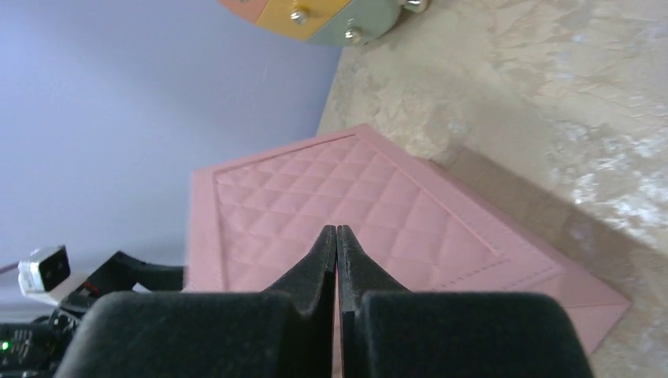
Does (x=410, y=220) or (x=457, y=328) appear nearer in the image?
(x=457, y=328)

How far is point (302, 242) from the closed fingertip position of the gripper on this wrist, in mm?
58

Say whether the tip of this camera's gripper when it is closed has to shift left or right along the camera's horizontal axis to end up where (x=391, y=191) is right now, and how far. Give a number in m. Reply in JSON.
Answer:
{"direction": "right", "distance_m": 0.039}

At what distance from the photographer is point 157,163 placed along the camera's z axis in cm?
70.5

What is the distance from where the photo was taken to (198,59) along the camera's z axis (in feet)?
2.048

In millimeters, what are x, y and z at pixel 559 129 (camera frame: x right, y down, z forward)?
(165, -49, 255)

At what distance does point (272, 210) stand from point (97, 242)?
0.731 m

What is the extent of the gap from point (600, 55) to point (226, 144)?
2.144ft

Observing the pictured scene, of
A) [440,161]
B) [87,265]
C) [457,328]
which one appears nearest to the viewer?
[457,328]

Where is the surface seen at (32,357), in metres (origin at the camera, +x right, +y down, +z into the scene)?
(-0.367, 0.194, 0.404)

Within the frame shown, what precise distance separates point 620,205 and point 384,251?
0.156m

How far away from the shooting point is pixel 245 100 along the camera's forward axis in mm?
693

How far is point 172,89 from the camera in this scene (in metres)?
0.637

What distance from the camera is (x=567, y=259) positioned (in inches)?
9.40

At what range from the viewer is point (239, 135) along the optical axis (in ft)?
2.396

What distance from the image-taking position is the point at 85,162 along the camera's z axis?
0.658 meters

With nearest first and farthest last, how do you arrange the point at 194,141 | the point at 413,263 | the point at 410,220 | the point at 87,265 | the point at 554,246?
the point at 413,263 < the point at 410,220 < the point at 554,246 < the point at 194,141 < the point at 87,265

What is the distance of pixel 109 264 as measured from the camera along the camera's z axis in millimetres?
456

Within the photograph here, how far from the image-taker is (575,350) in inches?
1.21

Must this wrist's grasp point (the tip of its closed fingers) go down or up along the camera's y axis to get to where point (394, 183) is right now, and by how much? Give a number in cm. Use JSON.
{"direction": "up", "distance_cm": 2.3}

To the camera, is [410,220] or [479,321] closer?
[479,321]

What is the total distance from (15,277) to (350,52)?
0.859 m

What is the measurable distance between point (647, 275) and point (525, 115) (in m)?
0.143

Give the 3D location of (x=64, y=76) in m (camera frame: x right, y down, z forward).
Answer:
(-0.468, -0.200, 0.573)

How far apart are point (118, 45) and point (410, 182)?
585 mm

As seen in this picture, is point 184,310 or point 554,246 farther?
point 554,246

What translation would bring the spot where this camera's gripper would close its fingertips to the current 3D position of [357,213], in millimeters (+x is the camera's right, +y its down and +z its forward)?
(13, -3, 76)
